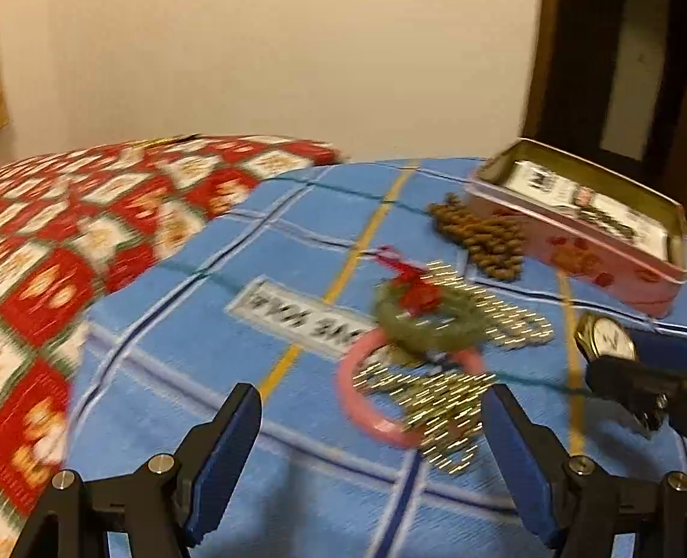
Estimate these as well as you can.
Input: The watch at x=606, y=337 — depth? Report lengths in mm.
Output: About 140 millimeters
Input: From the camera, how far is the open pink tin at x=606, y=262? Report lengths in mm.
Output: About 222 millimeters
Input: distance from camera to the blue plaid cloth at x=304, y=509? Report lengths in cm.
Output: About 12.3 centimeters
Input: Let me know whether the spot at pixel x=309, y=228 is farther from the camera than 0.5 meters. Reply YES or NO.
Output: NO
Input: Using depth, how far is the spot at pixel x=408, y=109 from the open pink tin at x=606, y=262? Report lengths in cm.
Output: About 117.6 centimeters
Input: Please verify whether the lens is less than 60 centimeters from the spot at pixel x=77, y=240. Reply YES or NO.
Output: YES
